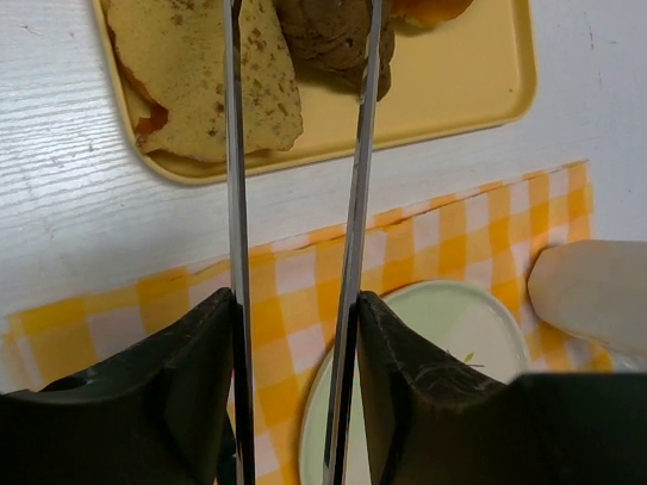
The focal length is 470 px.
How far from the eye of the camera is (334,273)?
0.291 m

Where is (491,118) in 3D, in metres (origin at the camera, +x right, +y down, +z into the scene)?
(0.128, -0.095, 0.360)

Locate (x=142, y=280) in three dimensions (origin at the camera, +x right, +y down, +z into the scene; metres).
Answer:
(-0.094, 0.020, 0.241)

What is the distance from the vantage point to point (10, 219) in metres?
0.215

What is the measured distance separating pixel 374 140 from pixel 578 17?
246mm

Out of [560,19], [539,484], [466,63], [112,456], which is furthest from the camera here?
[560,19]

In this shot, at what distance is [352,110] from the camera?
0.300 metres

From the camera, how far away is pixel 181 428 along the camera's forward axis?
9.2 cm

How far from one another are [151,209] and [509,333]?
0.284 m

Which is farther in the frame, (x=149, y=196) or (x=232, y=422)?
(x=232, y=422)

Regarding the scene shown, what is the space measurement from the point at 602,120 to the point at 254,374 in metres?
0.385

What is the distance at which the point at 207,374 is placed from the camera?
113 mm

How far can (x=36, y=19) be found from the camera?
21.6 centimetres

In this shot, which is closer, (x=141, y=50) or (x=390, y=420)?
(x=390, y=420)

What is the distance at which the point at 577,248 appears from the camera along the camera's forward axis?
36.6 cm

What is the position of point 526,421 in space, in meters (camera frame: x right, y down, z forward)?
(0.017, 0.015, 0.039)

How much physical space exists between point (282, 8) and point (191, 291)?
0.510 ft

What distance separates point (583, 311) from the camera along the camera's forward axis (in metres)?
0.345

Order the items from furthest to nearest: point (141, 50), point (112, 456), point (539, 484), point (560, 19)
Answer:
point (560, 19), point (141, 50), point (112, 456), point (539, 484)

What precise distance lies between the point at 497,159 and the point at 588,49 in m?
0.151

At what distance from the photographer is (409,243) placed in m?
0.313

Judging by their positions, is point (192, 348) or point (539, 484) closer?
point (539, 484)

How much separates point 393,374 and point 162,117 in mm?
188
